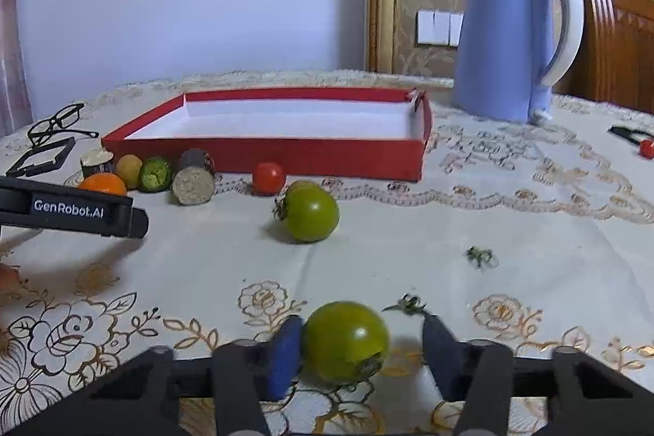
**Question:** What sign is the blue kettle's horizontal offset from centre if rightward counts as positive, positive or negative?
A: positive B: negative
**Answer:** A

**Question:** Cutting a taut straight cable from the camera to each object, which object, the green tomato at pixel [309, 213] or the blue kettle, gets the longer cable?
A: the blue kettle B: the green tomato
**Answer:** A

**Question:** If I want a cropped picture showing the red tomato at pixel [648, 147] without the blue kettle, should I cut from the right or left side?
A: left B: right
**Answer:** A

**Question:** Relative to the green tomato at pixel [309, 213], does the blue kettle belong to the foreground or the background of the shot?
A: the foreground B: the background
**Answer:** B

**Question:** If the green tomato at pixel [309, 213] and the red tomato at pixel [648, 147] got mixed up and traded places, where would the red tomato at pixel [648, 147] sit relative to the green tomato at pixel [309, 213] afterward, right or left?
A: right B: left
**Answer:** B

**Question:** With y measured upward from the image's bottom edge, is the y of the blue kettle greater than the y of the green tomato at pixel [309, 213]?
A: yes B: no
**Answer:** A

